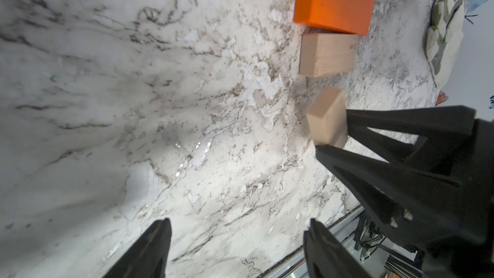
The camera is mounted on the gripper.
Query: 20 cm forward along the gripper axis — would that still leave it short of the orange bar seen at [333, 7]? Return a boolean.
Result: false
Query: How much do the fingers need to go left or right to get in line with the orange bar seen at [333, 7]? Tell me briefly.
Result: Something like 7.0 cm right.
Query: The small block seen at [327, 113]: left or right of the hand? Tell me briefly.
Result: Right, no doubt.
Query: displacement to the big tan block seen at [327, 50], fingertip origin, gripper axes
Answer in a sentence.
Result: It needs 6.9 cm right, 5.7 cm up and 9.5 cm forward.
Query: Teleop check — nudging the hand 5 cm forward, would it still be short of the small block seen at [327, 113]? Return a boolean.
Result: true
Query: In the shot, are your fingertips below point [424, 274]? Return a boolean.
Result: False.
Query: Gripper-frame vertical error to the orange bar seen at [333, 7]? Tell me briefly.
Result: Just 8.4 cm up.
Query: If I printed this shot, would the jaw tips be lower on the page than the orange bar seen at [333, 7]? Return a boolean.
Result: True.
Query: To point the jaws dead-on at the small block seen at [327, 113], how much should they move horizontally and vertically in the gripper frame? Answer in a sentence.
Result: The in-plane displacement from the gripper axis to the small block seen at [327, 113] amounts to 6.5 cm right and 2.2 cm up.
